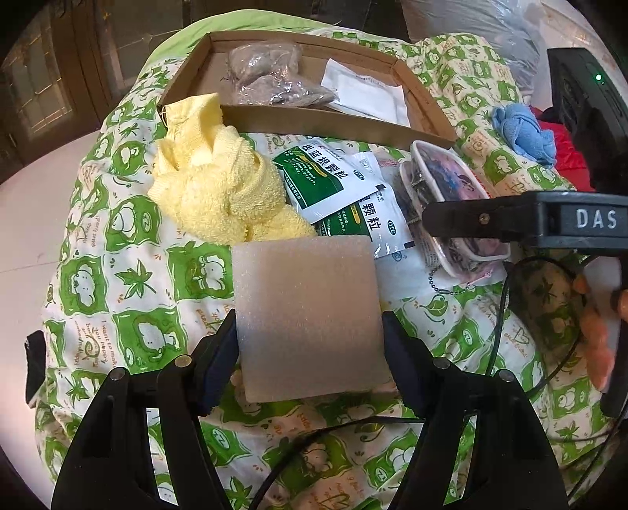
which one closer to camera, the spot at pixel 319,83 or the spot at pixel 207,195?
The nearer one is the spot at pixel 207,195.
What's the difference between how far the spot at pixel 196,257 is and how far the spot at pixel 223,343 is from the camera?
Roughly 48 millimeters.
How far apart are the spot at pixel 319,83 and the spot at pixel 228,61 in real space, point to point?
They're about 119 millimeters apart.
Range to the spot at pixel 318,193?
The spot at pixel 318,193 sits about 152 millimeters away.
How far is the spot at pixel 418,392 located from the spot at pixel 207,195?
approx 121 millimeters
